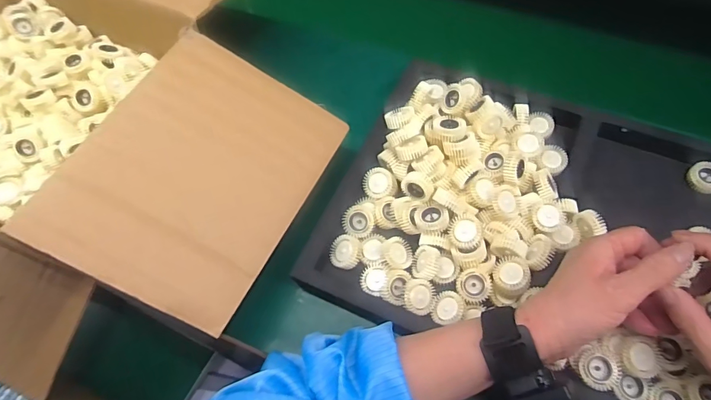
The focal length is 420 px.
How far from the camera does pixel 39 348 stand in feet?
1.753

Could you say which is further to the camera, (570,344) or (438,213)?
(438,213)

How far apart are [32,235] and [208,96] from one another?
16.7 centimetres

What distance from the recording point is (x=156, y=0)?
1.943 ft

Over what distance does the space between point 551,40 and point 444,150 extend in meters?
0.385

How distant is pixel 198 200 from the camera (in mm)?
375

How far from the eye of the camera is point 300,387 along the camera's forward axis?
0.962ft

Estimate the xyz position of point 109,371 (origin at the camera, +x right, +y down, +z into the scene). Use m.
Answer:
(-0.335, 0.238, 0.626)

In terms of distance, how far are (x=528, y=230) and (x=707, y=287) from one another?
0.458 feet

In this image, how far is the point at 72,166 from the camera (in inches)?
14.15

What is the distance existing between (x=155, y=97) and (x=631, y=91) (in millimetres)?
636

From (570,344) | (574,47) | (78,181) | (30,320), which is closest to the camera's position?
(570,344)

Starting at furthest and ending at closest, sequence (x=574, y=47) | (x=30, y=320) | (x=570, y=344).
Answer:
(x=574, y=47) → (x=30, y=320) → (x=570, y=344)

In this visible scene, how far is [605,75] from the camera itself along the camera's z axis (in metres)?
0.605

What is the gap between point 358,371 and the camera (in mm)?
306

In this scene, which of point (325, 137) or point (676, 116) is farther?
point (676, 116)

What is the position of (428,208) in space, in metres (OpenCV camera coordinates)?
(0.069, 0.008, 0.381)

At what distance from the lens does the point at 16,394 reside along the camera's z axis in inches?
21.57

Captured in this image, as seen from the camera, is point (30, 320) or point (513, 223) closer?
point (513, 223)

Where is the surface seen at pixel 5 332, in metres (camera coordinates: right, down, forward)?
(-0.409, 0.157, 0.549)

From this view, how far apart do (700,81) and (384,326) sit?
1.958 feet

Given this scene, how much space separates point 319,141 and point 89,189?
0.609 feet

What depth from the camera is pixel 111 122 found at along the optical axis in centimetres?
37.4
